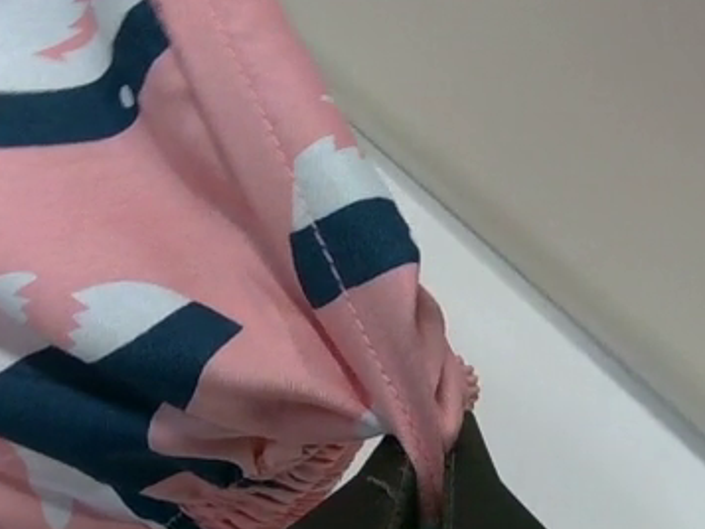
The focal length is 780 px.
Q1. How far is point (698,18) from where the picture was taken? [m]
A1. Somewhere near 0.479 m.

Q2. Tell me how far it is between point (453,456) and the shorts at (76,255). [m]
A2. Best guess: 0.074 m.

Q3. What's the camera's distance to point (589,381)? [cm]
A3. 67.0 cm from the camera.

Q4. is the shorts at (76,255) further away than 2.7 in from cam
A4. yes

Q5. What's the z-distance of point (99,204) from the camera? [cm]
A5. About 14.6 cm.

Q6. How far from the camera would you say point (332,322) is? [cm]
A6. 12.3 cm.

